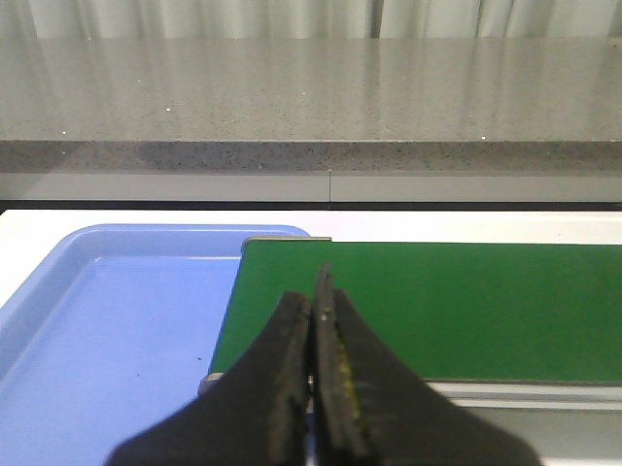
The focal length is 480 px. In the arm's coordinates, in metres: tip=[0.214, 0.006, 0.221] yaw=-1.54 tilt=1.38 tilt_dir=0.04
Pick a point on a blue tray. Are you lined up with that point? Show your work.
Blue tray: pixel (118, 331)
Going straight down, the gripper lands: below the picture
Gap right in the picture ≈ -0.161 m
Gap up in the picture ≈ 0.221 m
Picture right, in the arm's axes = (cos(yaw), sin(yaw)) = (cos(-1.54), sin(-1.54)) = (0.031, -1.000)
Picture up, in the arm's axes = (-sin(yaw), cos(yaw)) = (1.000, 0.031)
Move = gap right × picture right + gap up × picture up = -0.161 × (0.031, -1.000) + 0.221 × (1.000, 0.031) = (0.216, 0.168) m
New position = tip + move = (0.214, 0.006) + (0.216, 0.168) = (0.430, 0.174) m
Length of the move = √(0.216² + 0.168²) = 0.274 m
Lined up (within 0.02 m)? 0.274 ≥ 0.02, so no
